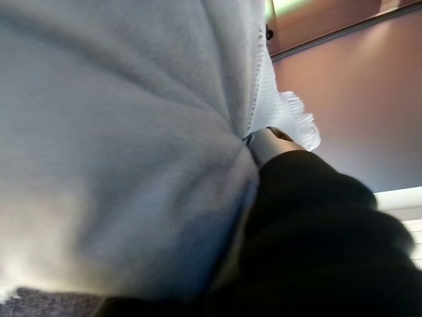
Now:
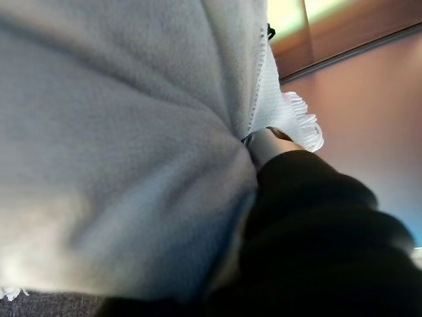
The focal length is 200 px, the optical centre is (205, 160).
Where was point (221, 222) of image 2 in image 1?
moved
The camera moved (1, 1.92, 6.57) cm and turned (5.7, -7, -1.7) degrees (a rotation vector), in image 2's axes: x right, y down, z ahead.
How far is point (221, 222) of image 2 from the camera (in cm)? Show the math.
Same point in image 1: it moved, so can't triangulate
Depth by eye: about 6.4 cm
